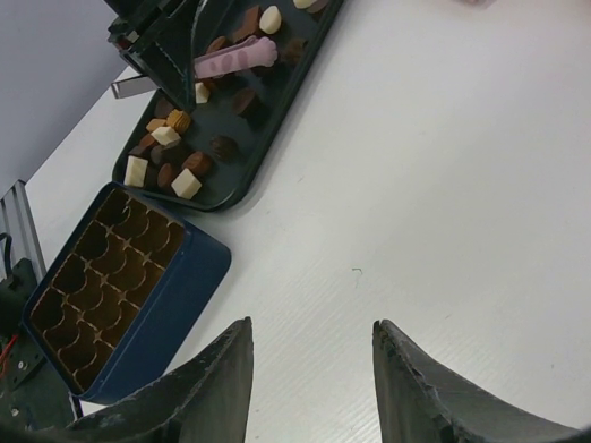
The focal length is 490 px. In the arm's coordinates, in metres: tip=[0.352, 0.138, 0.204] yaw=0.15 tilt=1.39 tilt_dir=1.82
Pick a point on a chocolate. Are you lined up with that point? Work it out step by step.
Chocolate: at (197, 163)
Where the gripper would land, going straight down: (468, 427)
Offset right in the picture ≈ -0.252 m
Offset up in the picture ≈ 0.302 m
Picture right, in the arm's axes = (cos(yaw), sin(yaw)) = (cos(0.15), sin(0.15)) = (0.989, 0.149)
Picture up, in the arm's axes = (-sin(yaw), cos(yaw)) = (-0.149, 0.989)
Move = offset right × picture right + offset up × picture up = -0.252 × (0.989, 0.149) + 0.302 × (-0.149, 0.989) = (-0.294, 0.261) m
Target = tip + move = (0.352, 0.138) + (-0.294, 0.261) = (0.058, 0.399) m
Length of the move = √((-0.294)² + 0.261²) = 0.393 m
Lined up (within 0.02 m)? 0.393 ≥ 0.02, so no
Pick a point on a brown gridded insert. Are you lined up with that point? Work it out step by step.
Brown gridded insert: at (108, 277)
Where the gripper would land, going straight down: (468, 427)
Offset right in the picture ≈ -0.323 m
Offset up in the picture ≈ 0.168 m
Picture right, in the arm's axes = (cos(yaw), sin(yaw)) = (cos(0.15), sin(0.15)) = (0.989, 0.149)
Picture up, in the arm's axes = (-sin(yaw), cos(yaw)) = (-0.149, 0.989)
Move = offset right × picture right + offset up × picture up = -0.323 × (0.989, 0.149) + 0.168 × (-0.149, 0.989) = (-0.344, 0.118) m
Target = tip + move = (0.352, 0.138) + (-0.344, 0.118) = (0.008, 0.256) m
Length of the move = √((-0.344)² + 0.118²) = 0.364 m
Lined up (within 0.02 m)? 0.364 ≥ 0.02, so no
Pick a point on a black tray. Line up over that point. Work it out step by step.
Black tray: at (228, 181)
Where the gripper would land, going straight down: (468, 427)
Offset right in the picture ≈ -0.217 m
Offset up in the picture ≈ 0.272 m
Picture right, in the arm's axes = (cos(yaw), sin(yaw)) = (cos(0.15), sin(0.15)) = (0.989, 0.149)
Picture up, in the arm's axes = (-sin(yaw), cos(yaw)) = (-0.149, 0.989)
Move = offset right × picture right + offset up × picture up = -0.217 × (0.989, 0.149) + 0.272 × (-0.149, 0.989) = (-0.255, 0.237) m
Target = tip + move = (0.352, 0.138) + (-0.255, 0.237) = (0.097, 0.375) m
Length of the move = √((-0.255)² + 0.237²) = 0.348 m
Lined up before the move (within 0.02 m)? 0.348 ≥ 0.02, so no
